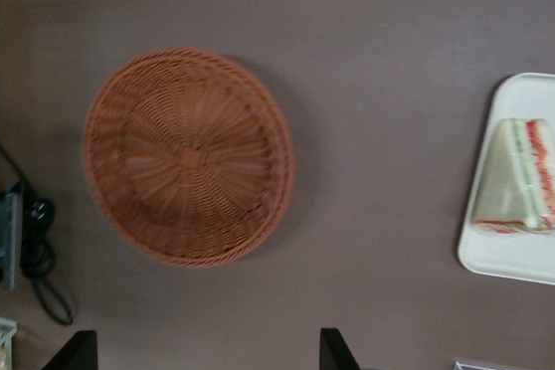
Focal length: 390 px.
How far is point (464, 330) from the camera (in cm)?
55.1
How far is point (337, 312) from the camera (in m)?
0.579
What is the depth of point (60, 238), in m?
0.631
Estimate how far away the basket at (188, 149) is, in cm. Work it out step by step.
Real size ≈ 28.8 cm
Edge pixels: (110, 78), (268, 235)
Size in the image = √((268 - 110)² + (235 - 78)²) = 223 px
Depth = focal length · real size / size in the image = 390 · 28.8 / 223 = 50.4 cm
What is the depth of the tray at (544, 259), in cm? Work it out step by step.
Real size ≈ 26.9 cm
Edge pixels: (518, 75), (518, 278)
Size in the image = 278 - 75 = 203 px
Depth = focal length · real size / size in the image = 390 · 26.9 / 203 = 51.7 cm
